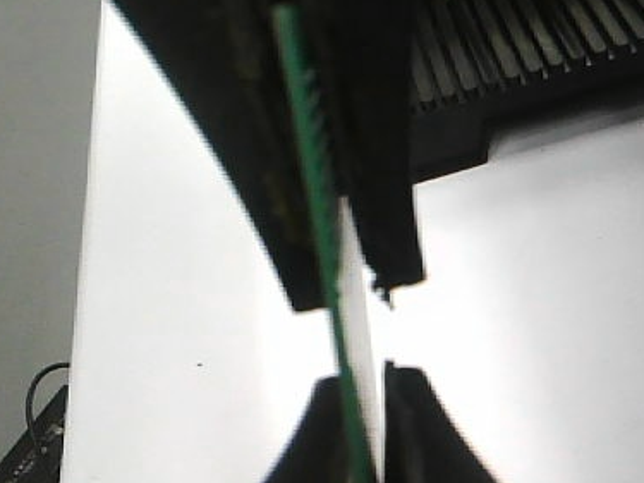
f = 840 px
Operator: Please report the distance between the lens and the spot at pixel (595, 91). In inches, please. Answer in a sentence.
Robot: The scene depth at the spot at pixel (595, 91) is 14.1 inches.
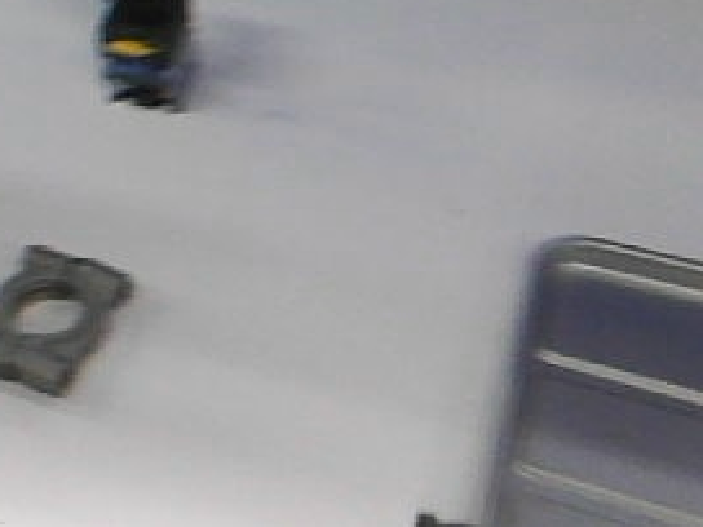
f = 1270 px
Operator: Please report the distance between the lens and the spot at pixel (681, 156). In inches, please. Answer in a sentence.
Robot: The scene depth at the spot at pixel (681, 156) is 19.3 inches.
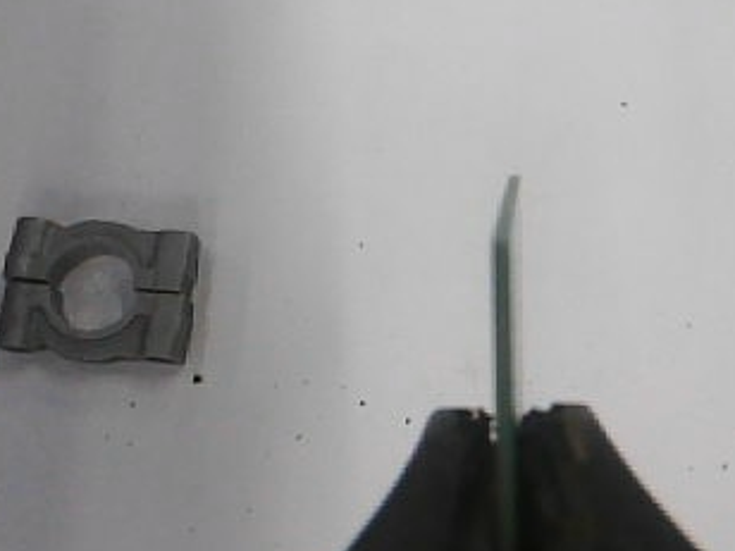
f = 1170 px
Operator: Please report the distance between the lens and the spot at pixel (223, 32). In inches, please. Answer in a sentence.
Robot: The scene depth at the spot at pixel (223, 32) is 14.9 inches.
